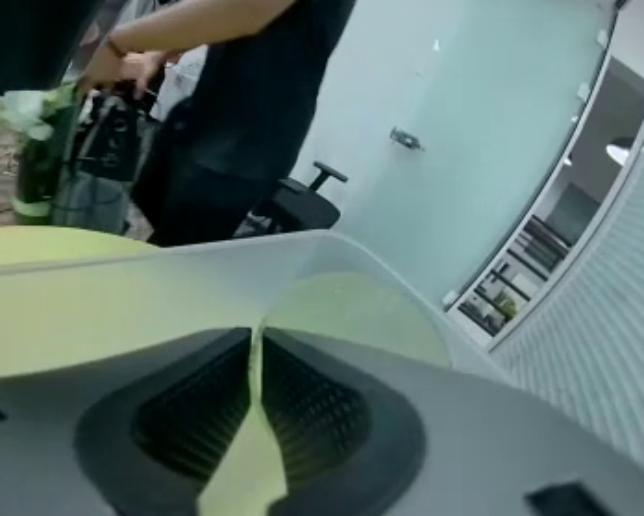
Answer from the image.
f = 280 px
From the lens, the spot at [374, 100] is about one hundred fifty-nine centimetres away.
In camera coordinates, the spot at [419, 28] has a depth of one hundred thirty-one centimetres.
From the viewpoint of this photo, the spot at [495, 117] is one hundred thirty-three centimetres away.
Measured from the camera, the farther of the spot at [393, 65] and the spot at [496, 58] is the spot at [393, 65].
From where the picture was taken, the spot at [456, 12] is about one hundred nineteen centimetres away.
